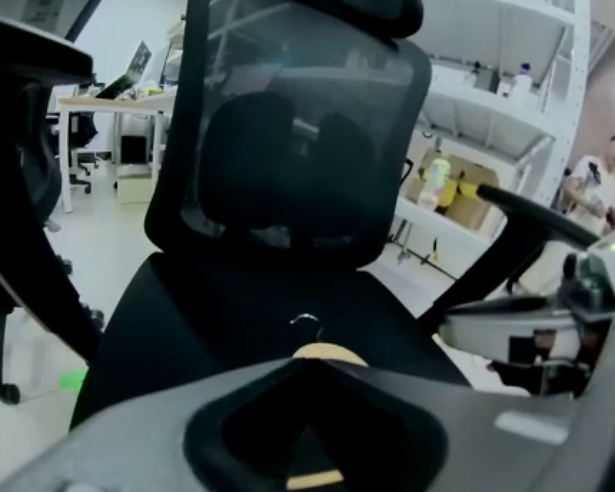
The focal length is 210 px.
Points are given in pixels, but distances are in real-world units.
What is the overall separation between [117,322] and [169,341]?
0.065m

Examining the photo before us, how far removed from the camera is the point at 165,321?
0.213 metres

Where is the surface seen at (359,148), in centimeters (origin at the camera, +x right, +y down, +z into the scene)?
(9.5, -17.7, 36.8)

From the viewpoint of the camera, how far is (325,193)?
380mm

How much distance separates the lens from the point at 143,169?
4.277 feet

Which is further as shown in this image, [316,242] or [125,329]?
[316,242]

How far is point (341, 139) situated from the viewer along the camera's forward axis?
35.5 cm

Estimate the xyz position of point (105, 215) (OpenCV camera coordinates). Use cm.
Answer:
(-131.1, -21.3, 107.1)

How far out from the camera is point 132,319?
0.634 feet

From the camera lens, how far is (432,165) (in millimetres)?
607

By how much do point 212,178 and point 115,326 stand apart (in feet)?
0.804

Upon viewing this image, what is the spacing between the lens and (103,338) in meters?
0.160

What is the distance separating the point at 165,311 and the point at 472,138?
4.265ft

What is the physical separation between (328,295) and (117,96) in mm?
1920

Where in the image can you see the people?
(597, 180)

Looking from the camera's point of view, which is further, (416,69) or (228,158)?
(416,69)

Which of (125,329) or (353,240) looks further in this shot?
(353,240)

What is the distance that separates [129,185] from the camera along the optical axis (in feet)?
3.916
